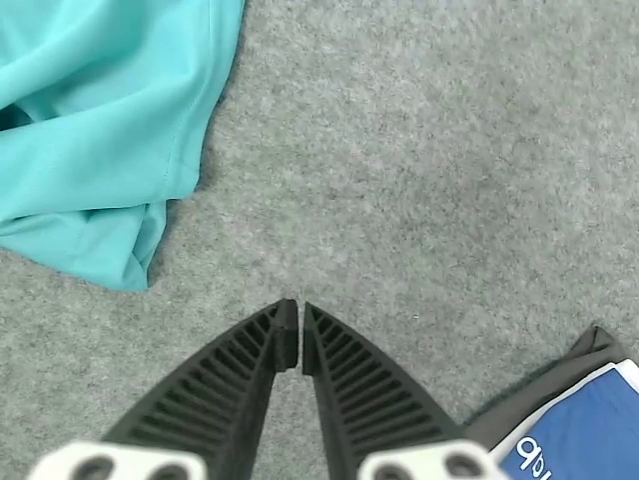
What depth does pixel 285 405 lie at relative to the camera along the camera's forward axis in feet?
0.958

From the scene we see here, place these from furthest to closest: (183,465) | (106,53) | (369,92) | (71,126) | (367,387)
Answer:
(369,92), (106,53), (71,126), (367,387), (183,465)

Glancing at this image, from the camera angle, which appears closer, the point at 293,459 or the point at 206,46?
the point at 206,46

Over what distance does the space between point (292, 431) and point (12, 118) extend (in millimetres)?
246

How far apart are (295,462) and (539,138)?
0.905ft

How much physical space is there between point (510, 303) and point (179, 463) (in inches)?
11.47

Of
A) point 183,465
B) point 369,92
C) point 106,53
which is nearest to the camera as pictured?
point 183,465

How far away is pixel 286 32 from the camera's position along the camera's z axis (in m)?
0.278

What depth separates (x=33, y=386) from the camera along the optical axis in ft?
0.857

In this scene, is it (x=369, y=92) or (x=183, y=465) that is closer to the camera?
(x=183, y=465)

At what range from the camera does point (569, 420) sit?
29.3 cm

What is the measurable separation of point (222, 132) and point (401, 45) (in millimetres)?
129

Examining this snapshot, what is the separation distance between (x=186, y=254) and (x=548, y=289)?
25.2 cm

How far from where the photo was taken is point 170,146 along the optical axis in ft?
0.819

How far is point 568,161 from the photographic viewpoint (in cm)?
32.3

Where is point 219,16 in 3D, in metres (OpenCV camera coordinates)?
(-0.064, -0.129, 0.262)

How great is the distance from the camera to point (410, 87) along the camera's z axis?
11.62 inches

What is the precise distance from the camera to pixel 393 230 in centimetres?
29.9

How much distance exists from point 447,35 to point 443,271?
0.156 meters

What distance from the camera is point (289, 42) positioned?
10.97 inches

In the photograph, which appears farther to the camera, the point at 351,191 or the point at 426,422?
the point at 351,191

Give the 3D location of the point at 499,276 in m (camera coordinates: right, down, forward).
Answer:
(0.120, 0.025, 0.317)

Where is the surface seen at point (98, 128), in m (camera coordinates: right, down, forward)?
(-0.114, -0.055, 0.223)
